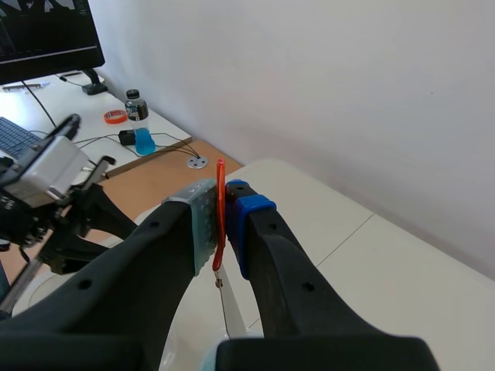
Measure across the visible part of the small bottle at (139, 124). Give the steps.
Real size ≈ 22.8 cm
Endpoints: (132, 90), (146, 155)
Apparent size = √((146 - 132)² + (155 - 90)²) = 66 px
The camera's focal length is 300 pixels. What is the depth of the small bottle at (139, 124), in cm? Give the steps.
Depth = focal length · real size / apparent size = 300 · 22.8 / 66 = 103.6 cm
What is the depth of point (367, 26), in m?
0.570
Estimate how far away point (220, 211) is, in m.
0.120
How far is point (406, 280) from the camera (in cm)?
47.3
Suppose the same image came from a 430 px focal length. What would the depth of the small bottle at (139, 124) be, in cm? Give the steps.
Depth = focal length · real size / apparent size = 430 · 22.8 / 66 = 148.5 cm
